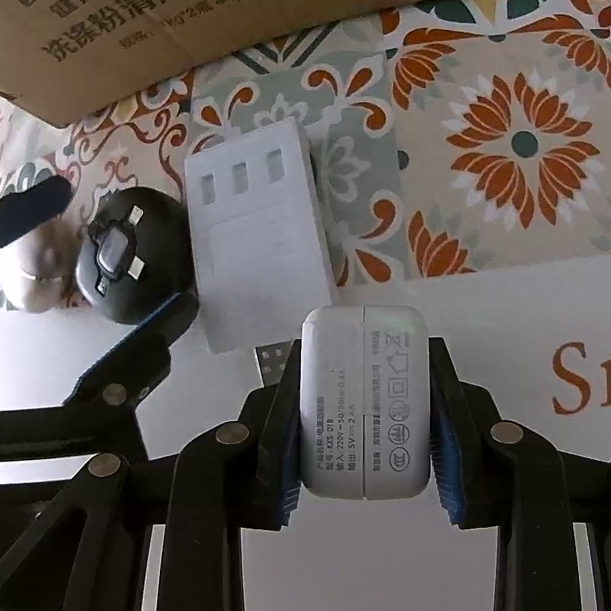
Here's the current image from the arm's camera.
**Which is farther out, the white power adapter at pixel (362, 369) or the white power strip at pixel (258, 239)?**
The white power strip lies farther out.

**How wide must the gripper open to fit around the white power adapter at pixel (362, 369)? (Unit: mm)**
Just about 27 millimeters.

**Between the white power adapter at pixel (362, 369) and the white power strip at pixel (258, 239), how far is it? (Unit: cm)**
Around 6.8 centimeters.

